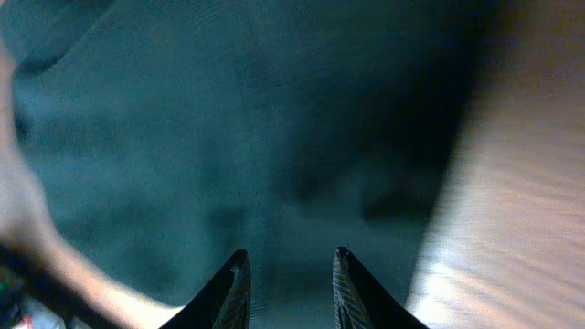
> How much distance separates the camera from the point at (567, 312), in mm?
126 mm
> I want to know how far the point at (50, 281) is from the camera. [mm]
354 mm
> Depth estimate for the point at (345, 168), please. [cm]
14.4 cm
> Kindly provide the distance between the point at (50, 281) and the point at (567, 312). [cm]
47.2 cm
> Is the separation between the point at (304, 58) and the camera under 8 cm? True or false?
False
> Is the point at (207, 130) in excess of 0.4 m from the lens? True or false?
False
